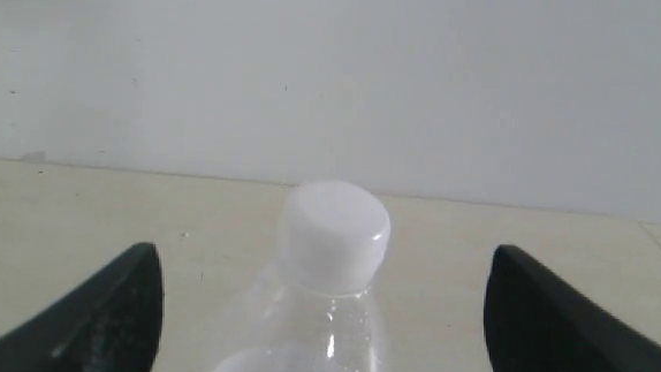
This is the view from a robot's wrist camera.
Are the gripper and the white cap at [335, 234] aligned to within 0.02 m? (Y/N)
Y
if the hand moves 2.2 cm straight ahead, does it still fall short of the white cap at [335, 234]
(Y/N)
Y
